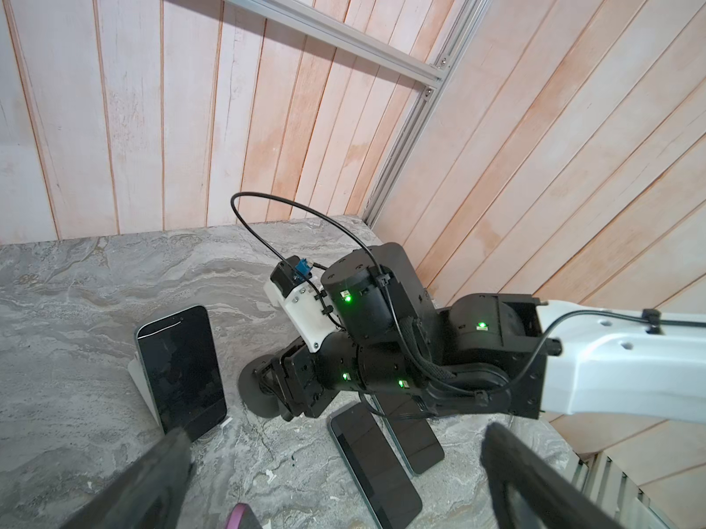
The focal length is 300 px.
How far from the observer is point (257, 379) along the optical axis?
1.368 ft

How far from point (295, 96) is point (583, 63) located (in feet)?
1.683

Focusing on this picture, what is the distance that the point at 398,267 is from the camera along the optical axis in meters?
0.232

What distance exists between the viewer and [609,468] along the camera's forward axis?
0.592m

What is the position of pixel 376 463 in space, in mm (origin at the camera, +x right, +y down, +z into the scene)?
(31, 257, 403)

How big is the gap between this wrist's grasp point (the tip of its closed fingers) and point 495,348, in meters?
0.155

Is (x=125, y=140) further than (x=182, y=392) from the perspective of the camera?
Yes

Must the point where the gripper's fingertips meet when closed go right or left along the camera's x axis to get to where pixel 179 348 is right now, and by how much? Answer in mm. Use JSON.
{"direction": "left", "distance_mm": 177}

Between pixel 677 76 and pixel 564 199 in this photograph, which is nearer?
pixel 677 76

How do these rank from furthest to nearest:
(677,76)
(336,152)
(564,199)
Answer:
(336,152), (564,199), (677,76)

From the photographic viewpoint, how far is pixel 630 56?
1.699 ft

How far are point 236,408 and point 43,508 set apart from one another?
0.187m

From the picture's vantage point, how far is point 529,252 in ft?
2.173

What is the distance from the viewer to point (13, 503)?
243 mm

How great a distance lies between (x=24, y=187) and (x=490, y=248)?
2.754 feet

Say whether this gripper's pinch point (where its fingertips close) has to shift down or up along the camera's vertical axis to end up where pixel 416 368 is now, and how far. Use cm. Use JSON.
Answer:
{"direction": "down", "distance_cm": 2.5}

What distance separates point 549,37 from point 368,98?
34.3cm

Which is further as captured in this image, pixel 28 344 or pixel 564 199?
pixel 564 199

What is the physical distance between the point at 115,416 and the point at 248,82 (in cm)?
48.3

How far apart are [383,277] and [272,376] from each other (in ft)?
0.691

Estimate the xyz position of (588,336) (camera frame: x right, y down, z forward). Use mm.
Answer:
(153, 44, 202)

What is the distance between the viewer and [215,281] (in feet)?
1.667

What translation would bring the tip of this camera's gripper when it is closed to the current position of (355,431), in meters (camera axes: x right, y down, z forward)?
(0.009, 0.170, 0.327)

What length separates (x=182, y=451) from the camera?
84 mm

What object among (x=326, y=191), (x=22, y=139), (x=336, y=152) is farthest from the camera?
(x=326, y=191)

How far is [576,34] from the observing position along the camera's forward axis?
1.831ft

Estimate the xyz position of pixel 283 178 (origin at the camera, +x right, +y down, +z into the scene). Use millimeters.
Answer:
(-155, -176, 651)
